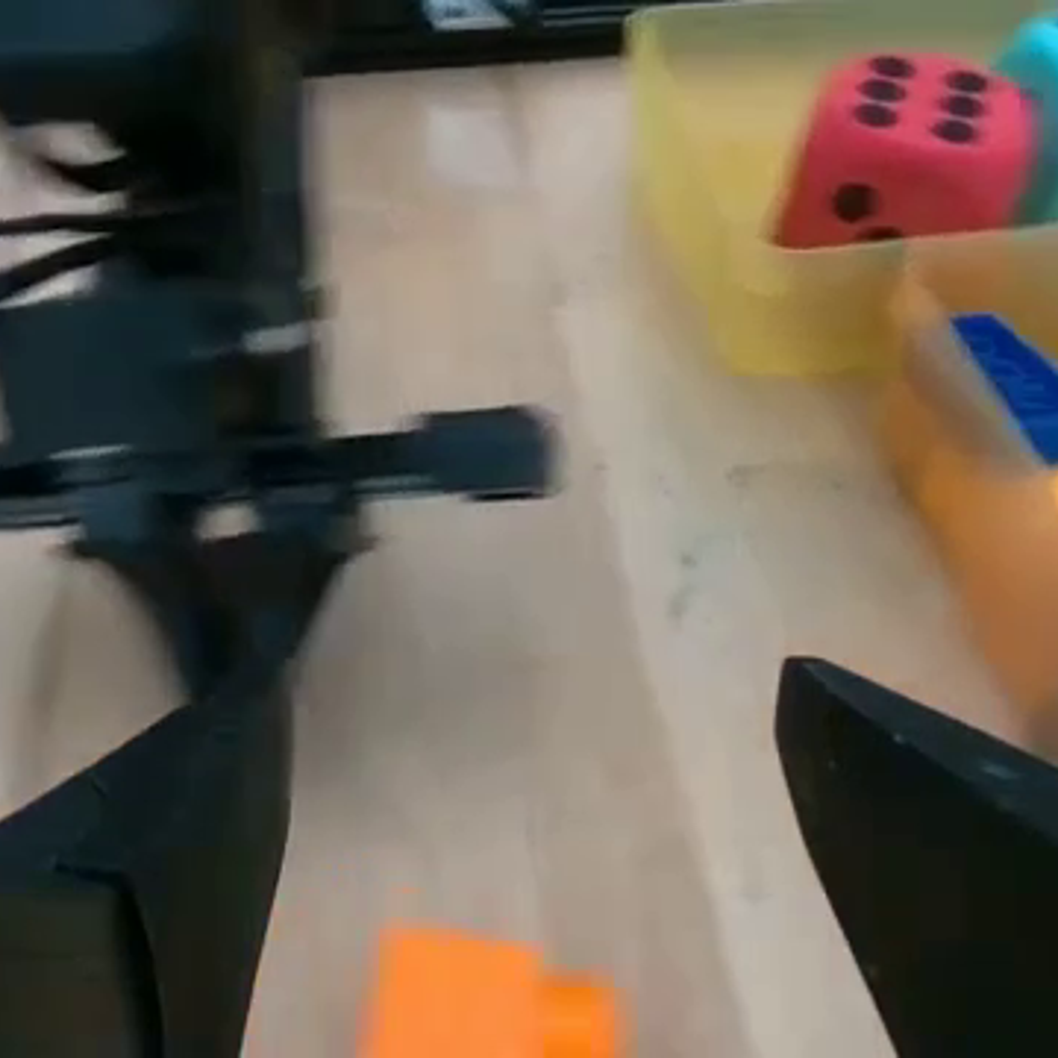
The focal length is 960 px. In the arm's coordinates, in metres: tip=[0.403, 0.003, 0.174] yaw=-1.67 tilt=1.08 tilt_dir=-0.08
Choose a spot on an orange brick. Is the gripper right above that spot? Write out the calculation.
Orange brick: pixel (495, 994)
Where the gripper would land: (530, 1033)
Error right in the image ≈ -0.008 m
Error up in the image ≈ 0.009 m
Image right, in the arm's axes = (cos(yaw), sin(yaw)) = (cos(-1.67), sin(-1.67)) = (-0.099, -0.995)
Image up, in the arm's axes = (-sin(yaw), cos(yaw)) = (0.995, -0.099)
Move = error right × image right + error up × image up = -0.008 × (-0.099, -0.995) + 0.009 × (0.995, -0.099) = (0.010, 0.007) m
Target = tip + move = (0.403, 0.003) + (0.010, 0.007) = (0.413, 0.010) m
Length of the move = √(0.010² + 0.007²) = 0.012 m
Lined up (within 0.02 m)? 0.012 < 0.02, so yes
